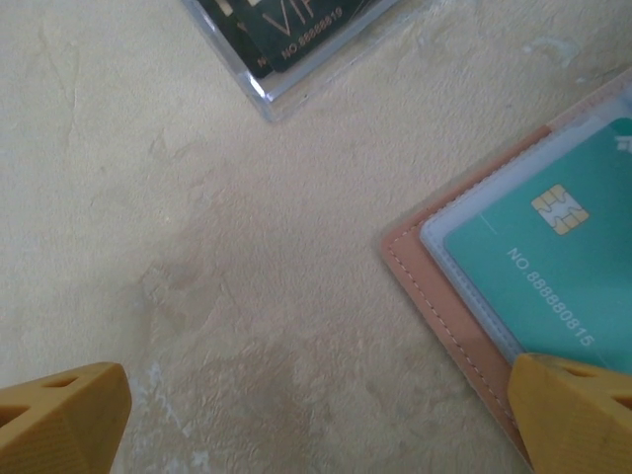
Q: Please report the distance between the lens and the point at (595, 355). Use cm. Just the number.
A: 8.8
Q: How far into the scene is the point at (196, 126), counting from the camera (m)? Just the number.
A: 0.154
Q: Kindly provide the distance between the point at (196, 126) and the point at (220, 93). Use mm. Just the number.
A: 17
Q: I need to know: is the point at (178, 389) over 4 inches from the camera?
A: yep
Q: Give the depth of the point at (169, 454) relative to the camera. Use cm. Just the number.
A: 12.4
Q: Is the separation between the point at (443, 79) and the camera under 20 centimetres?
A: yep
